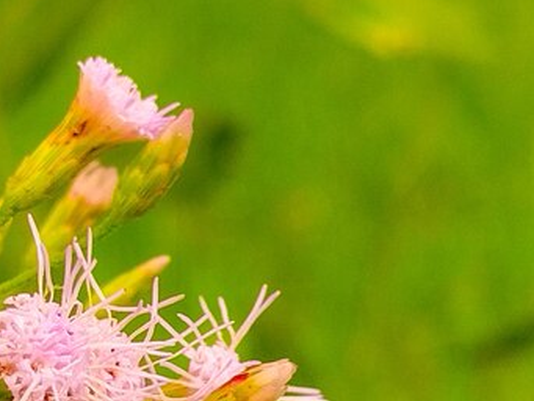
estimated depth of the flower bud near (85, 132) (metres):
0.126
pixel (85, 188) z distance from camera (metres):
0.127
the flower bud near (85, 132) ↔ the pale pink floret near (77, 365) distance (metres):
0.020
the pale pink floret near (77, 365) distance to camera (metres):
0.112
